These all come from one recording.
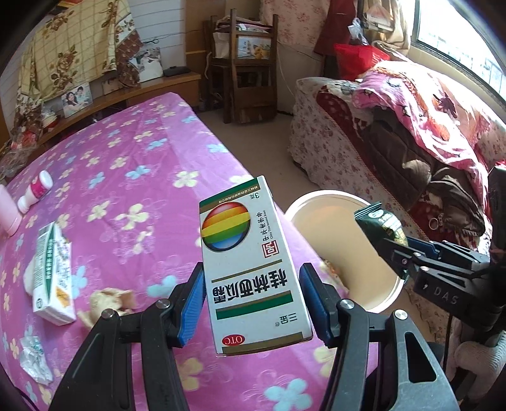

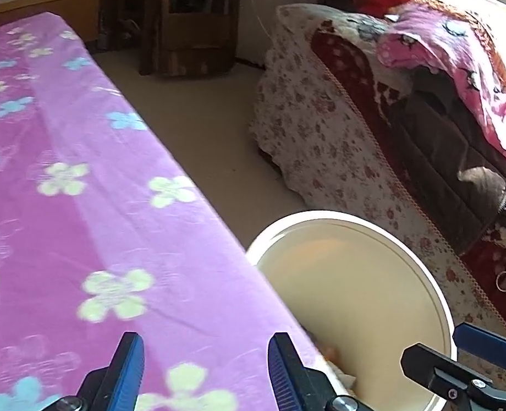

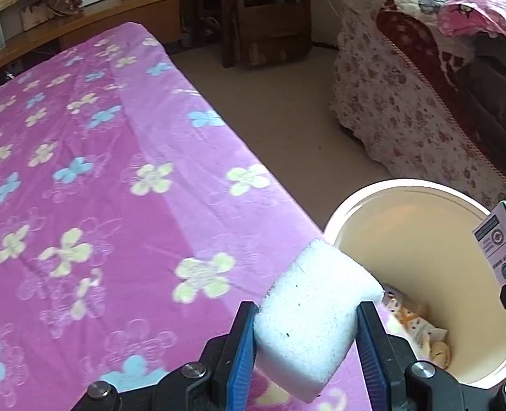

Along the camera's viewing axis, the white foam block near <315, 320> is 0.103 metres out.
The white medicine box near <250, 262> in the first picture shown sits 0.099 metres from the camera.
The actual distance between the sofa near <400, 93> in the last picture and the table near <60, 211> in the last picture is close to 0.719 metres.
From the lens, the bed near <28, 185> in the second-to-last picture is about 0.206 metres away.
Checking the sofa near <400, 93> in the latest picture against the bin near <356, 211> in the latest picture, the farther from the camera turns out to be the sofa.
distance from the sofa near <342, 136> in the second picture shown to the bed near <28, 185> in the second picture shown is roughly 0.645 metres
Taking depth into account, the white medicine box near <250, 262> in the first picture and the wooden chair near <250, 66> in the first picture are 1.447 metres apart.
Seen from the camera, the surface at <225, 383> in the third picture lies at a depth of 0.067 metres.
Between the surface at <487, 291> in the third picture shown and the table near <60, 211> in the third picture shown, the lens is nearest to the table near <60, 211> in the third picture shown.
